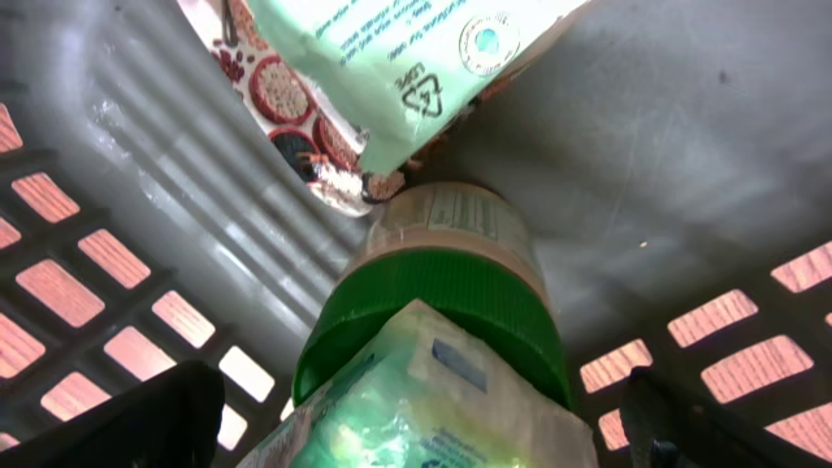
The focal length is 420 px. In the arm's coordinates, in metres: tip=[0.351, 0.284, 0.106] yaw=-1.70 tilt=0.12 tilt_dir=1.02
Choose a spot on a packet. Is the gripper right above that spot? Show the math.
Packet: at (425, 404)
Going straight down, the gripper lands at: (438, 236)
Offset right in the picture ≈ 0.005 m (as if seen from straight overhead; perspective puts the point's pixel left of the landing spot)
Offset up in the picture ≈ 0.019 m (as if seen from straight overhead; perspective puts the point's pixel below the landing spot)
Picture right, in the arm's axes = (cos(yaw), sin(yaw)) = (cos(-1.70), sin(-1.70)) = (-0.129, -0.992)
Picture up, in the arm's axes = (-sin(yaw), cos(yaw)) = (0.992, -0.129)
Move = offset right × picture right + offset up × picture up = 0.005 × (-0.129, -0.992) + 0.019 × (0.992, -0.129) = (0.018, -0.007) m
Target = tip + move = (0.351, 0.284) + (0.018, -0.007) = (0.369, 0.277) m
Length of the move = √(0.018² + (-0.007)²) = 0.019 m
Lined up (within 0.02 m)? 0.019 < 0.02, so yes
